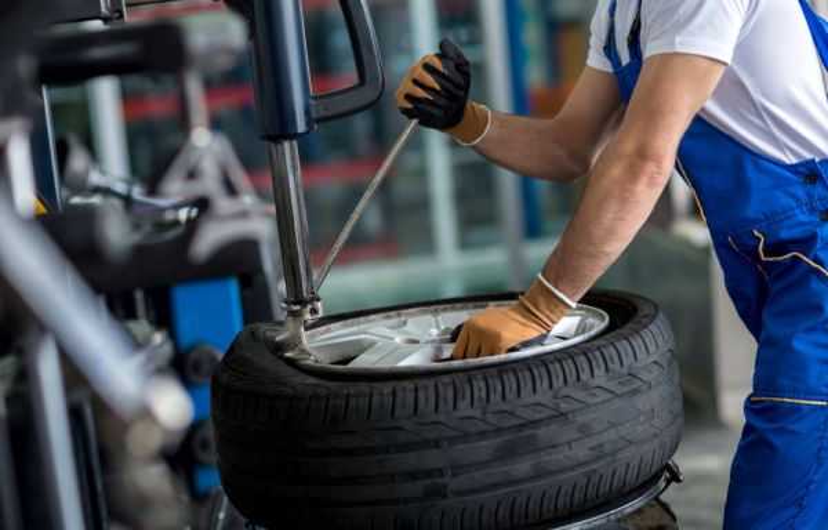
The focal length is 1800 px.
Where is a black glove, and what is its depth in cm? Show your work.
Location: (438, 89)
Opposite edges: (420, 123), (457, 47)
Span in the image = sqrt((457 - 420)**2 + (123 - 47)**2) = 85 px
Real span ~ 14.1 cm
Distance from the camera = focal length * real span / span in the image = 1800 * 14.1 / 85 = 298.6 cm
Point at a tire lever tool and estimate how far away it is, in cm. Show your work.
Location: (365, 202)
Opposite edges: (315, 286), (414, 120)
Span in the image = sqrt((414 - 315)**2 + (286 - 120)**2) = 193 px
Real span ~ 29.5 cm
Distance from the camera = focal length * real span / span in the image = 1800 * 29.5 / 193 = 275.1 cm
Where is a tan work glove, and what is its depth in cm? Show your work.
Location: (511, 323)
Opposite edges: (451, 355), (562, 300)
Span in the image = sqrt((562 - 451)**2 + (355 - 300)**2) = 124 px
Real span ~ 17.6 cm
Distance from the camera = focal length * real span / span in the image = 1800 * 17.6 / 124 = 255.5 cm
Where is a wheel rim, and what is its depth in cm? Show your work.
Location: (428, 340)
Opposite edges: (309, 348), (607, 323)
Span in the image = sqrt((607 - 309)**2 + (348 - 323)**2) = 299 px
Real span ~ 45.5 cm
Distance from the camera = focal length * real span / span in the image = 1800 * 45.5 / 299 = 273.9 cm
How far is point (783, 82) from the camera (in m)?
2.712
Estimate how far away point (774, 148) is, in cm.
272.1
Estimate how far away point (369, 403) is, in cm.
234.9
